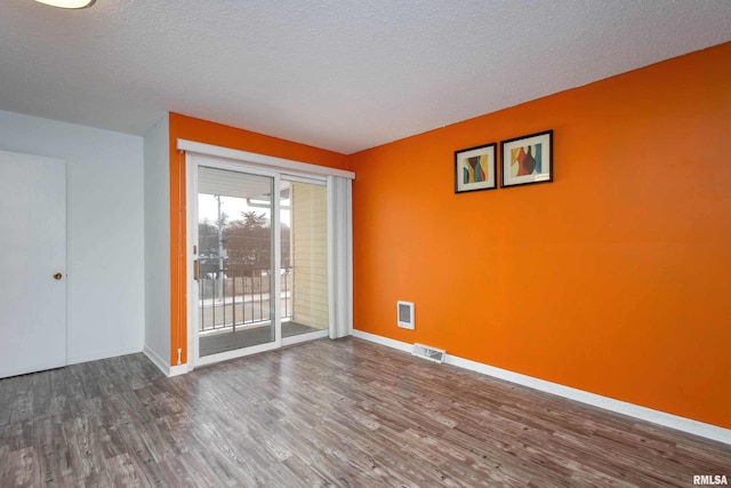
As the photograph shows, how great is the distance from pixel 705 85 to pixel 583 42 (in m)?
0.89

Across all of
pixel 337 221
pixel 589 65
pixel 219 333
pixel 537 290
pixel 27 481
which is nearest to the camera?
pixel 27 481

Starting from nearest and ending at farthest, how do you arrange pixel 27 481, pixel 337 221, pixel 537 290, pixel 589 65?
pixel 27 481, pixel 589 65, pixel 537 290, pixel 337 221

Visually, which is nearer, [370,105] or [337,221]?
[370,105]

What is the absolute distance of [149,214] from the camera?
12.8 feet

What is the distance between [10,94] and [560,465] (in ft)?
16.2

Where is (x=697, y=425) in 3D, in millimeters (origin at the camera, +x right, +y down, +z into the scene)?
(2178, 1192, 2236)

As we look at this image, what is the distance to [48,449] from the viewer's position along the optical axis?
2.10 meters

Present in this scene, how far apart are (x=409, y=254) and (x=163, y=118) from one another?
297 cm

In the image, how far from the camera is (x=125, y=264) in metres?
3.99

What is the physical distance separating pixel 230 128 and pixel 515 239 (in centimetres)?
313

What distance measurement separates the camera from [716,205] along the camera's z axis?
2.20m

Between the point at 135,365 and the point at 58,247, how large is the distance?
4.76ft

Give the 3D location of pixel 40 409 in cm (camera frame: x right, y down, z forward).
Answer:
(-249, 127, 261)

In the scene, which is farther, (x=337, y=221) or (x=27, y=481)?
(x=337, y=221)

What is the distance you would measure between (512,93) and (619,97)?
77cm

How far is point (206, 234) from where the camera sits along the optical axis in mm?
3619

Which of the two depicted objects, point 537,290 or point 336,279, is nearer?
point 537,290

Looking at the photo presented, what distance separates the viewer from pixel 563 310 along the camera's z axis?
285cm

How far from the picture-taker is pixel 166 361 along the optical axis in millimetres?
3363

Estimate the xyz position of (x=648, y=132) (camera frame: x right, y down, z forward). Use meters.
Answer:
(2.04, -0.81, 2.45)

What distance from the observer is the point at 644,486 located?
1.77m

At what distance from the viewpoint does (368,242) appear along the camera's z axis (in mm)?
4613
